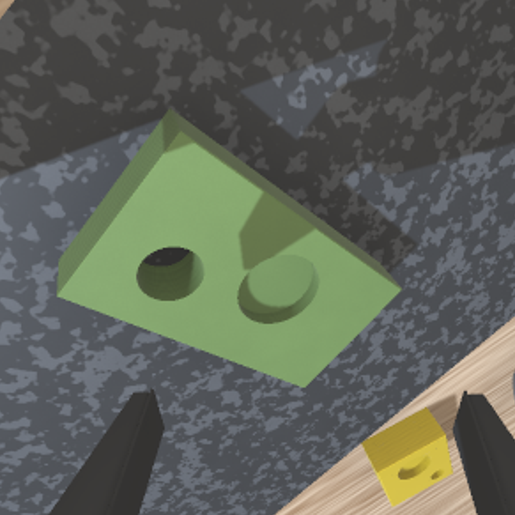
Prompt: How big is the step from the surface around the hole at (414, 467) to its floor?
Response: 0.6 centimetres

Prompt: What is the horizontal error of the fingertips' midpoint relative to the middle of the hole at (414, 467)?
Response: 23.2 centimetres

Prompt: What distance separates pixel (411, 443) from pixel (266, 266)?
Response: 20.7 centimetres

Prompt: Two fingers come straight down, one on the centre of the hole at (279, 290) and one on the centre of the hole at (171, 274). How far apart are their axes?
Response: 4.5 centimetres

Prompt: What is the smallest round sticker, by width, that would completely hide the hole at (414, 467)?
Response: 2.8 centimetres

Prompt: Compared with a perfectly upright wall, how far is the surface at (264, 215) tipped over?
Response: 90 deg

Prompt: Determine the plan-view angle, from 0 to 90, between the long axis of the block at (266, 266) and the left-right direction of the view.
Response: 41 deg

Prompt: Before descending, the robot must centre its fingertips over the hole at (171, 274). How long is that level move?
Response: 3.0 centimetres

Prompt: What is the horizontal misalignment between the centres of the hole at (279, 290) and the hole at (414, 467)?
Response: 21.8 centimetres

